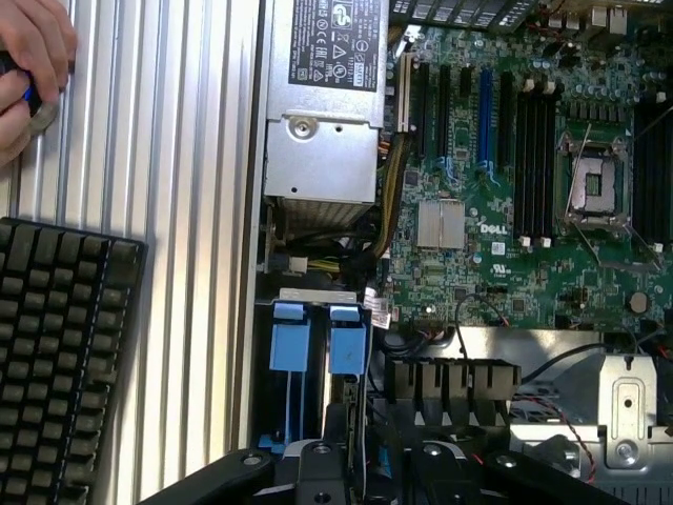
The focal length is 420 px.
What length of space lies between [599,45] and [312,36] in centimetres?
32.8

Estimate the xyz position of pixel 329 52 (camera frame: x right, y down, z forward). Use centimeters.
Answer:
(-0.3, -11.5, 23.1)

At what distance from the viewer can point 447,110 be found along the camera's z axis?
1.262 feet

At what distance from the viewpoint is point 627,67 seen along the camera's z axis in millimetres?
410

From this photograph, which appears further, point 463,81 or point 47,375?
point 463,81

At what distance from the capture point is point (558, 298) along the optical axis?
0.39m

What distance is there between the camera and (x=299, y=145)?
229 millimetres

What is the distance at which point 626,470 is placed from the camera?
1.016 feet

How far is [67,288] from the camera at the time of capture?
1.129 feet

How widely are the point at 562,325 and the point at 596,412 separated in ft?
0.30

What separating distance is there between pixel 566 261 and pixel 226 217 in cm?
32.7

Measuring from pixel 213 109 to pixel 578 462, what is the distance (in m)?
0.40

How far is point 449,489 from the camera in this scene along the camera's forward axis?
8.1 centimetres

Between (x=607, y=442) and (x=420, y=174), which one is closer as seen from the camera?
(x=607, y=442)

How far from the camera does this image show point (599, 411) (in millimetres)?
308

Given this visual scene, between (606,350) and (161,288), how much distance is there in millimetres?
430

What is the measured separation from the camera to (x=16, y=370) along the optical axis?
334 millimetres

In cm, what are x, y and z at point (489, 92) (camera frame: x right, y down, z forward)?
(14.6, -15.7, 39.0)

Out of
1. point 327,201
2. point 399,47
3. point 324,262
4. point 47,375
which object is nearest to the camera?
point 327,201

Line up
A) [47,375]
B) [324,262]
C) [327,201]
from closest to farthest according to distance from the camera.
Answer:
[327,201]
[324,262]
[47,375]

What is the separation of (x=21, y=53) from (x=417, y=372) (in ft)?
1.28

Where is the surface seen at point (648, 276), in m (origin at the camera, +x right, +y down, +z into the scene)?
(0.307, 0.018, 0.402)

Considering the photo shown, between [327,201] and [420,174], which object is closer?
[327,201]
